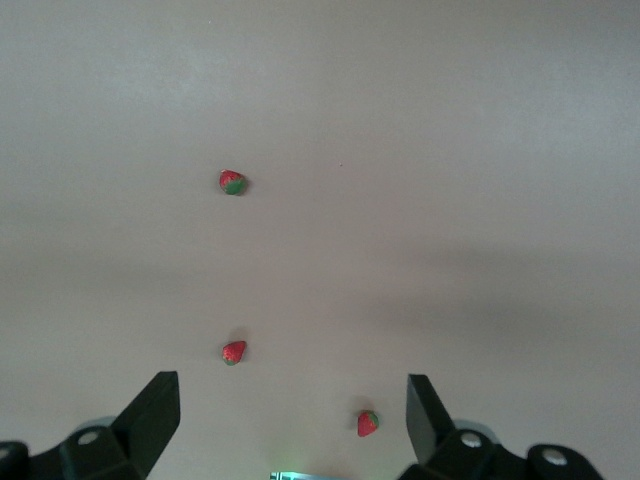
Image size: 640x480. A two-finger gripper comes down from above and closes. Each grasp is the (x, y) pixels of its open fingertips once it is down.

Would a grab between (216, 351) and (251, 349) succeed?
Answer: Yes

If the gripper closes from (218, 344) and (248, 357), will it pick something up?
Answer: Yes

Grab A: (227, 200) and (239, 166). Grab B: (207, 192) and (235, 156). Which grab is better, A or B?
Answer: A

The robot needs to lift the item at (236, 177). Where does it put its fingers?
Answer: [[219, 195], [246, 169]]

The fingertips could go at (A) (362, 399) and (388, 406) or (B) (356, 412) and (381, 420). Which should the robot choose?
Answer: B

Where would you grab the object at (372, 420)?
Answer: [[348, 410], [384, 429]]

